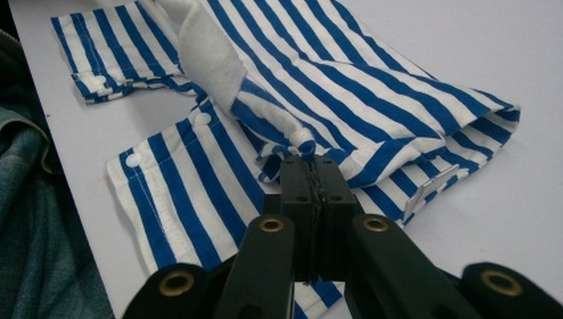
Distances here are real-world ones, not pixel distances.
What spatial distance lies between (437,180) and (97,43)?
0.28m

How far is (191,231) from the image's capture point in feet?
0.49

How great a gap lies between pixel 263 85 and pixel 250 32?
68 mm

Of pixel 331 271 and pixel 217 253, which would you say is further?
pixel 217 253

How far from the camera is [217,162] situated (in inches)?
6.76

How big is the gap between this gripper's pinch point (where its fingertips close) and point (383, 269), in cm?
5.9

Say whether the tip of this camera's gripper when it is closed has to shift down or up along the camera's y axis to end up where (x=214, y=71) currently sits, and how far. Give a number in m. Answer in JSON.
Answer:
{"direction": "up", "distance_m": 0.054}

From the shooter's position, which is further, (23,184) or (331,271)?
(23,184)

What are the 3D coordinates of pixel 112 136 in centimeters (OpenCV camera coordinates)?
(-11.2, -1.5, 19.0)

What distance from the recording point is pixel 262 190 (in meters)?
0.16

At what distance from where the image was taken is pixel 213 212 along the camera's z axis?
156 mm

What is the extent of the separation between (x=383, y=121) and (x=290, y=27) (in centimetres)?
13.0

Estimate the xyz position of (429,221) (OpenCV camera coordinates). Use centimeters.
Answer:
(7.8, 3.3, 15.2)

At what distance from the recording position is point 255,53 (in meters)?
0.23

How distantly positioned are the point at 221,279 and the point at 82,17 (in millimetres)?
307

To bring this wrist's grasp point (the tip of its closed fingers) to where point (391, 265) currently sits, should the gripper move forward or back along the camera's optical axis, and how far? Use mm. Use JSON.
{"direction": "back", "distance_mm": 55}

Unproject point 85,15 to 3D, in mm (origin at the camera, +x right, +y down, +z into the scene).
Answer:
(-183, -134, 267)

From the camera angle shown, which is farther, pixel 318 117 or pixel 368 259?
pixel 318 117

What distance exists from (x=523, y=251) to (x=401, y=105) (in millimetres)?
102

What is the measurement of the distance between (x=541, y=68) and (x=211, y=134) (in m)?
0.26

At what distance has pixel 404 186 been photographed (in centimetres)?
16.3

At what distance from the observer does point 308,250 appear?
0.263 feet

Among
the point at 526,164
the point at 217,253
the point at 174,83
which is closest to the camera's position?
the point at 217,253

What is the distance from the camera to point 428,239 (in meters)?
0.15

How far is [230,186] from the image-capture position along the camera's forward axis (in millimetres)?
163

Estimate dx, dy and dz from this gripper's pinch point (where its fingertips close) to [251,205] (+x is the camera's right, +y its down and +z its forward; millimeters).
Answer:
(-25, 18, 44)

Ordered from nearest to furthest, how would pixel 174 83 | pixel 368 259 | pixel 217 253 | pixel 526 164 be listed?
pixel 368 259
pixel 217 253
pixel 526 164
pixel 174 83
